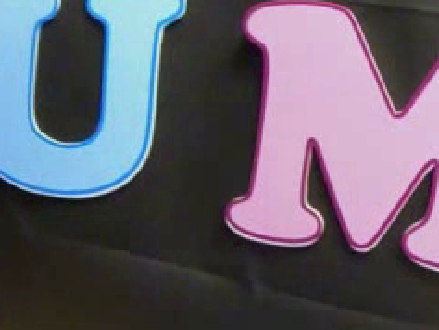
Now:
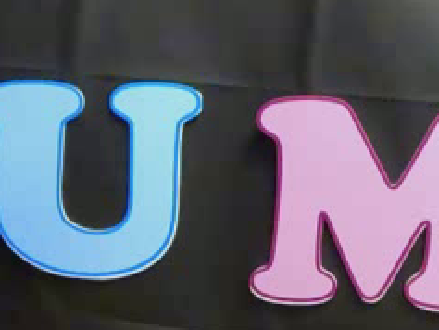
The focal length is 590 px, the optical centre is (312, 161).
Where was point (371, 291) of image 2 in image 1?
[363, 238]
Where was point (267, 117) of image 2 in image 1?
[255, 22]
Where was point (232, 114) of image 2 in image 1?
[218, 18]
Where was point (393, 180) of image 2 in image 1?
[398, 107]
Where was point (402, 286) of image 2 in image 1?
[400, 235]
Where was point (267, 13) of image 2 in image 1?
out of view
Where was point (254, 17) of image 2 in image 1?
out of view
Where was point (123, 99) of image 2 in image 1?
out of view
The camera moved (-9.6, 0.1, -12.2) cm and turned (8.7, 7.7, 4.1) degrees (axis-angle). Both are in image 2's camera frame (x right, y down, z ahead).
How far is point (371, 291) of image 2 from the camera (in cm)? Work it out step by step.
Same point in image 1: (363, 238)
Lens distortion: too large to triangulate
Depth ≈ 74.3 cm
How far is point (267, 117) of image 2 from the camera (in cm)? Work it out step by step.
Same point in image 1: (255, 22)
Lens distortion: too large to triangulate
Depth ≈ 75.0 cm
